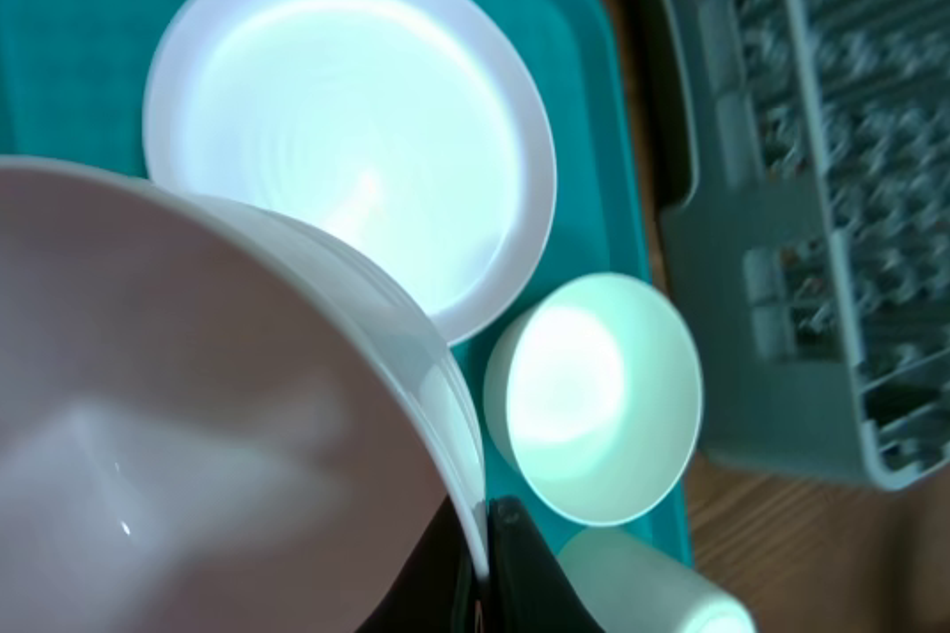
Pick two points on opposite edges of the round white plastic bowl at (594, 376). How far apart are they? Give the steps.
Real span ≈ 12.1 cm
Edges: (519, 471), (685, 324)
Apparent span = √((685 - 519)² + (471 - 324)²) = 222 px
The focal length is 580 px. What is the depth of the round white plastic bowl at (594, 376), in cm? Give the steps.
Distance = focal length × real span / apparent span = 580 × 12.1 / 222 = 31.6 cm
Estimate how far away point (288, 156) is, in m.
0.246
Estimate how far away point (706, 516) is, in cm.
37.7
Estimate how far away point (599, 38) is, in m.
0.339
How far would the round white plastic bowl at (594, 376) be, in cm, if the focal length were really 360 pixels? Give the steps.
Distance = focal length × real span / apparent span = 360 × 12.1 / 222 = 19.6 cm
